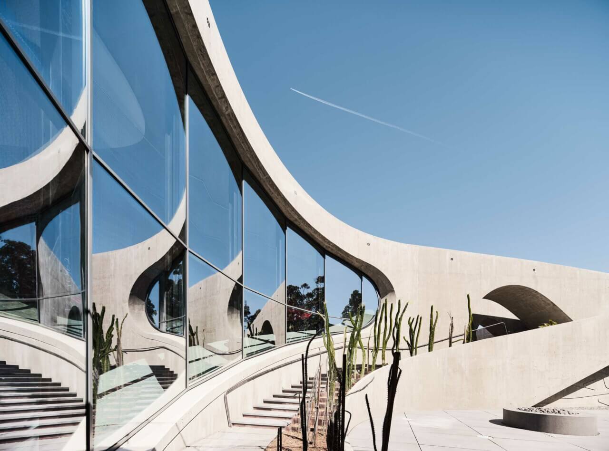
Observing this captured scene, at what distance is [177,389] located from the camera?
17.7 feet

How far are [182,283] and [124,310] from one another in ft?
5.79

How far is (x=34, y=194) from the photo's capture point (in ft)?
8.13

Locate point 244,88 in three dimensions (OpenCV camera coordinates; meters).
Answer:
(-1.12, -2.57, 8.33)

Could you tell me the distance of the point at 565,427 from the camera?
26.5ft

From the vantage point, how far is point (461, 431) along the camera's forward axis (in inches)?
321

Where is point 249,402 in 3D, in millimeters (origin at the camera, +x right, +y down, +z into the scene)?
(-945, 3051, 7668)

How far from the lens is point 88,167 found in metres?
3.23

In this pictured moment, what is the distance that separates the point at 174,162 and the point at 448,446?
18.9 ft

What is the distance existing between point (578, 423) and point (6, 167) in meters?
9.55

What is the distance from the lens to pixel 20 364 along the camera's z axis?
2248 millimetres

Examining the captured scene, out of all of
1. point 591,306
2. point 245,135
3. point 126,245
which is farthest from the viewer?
point 591,306

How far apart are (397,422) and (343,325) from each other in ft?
18.5

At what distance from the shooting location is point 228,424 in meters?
6.53

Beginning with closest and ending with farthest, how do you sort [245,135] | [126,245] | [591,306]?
[126,245] → [245,135] → [591,306]

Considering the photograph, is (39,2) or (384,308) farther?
(384,308)

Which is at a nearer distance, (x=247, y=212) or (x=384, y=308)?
(x=247, y=212)

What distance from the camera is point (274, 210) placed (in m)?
11.5

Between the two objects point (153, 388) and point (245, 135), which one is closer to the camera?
point (153, 388)

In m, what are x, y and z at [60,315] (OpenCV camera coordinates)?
(-1.52, 0.56, 2.77)

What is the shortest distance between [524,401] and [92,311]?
13036 mm

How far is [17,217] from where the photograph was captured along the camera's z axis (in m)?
2.30

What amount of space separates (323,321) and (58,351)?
1117cm
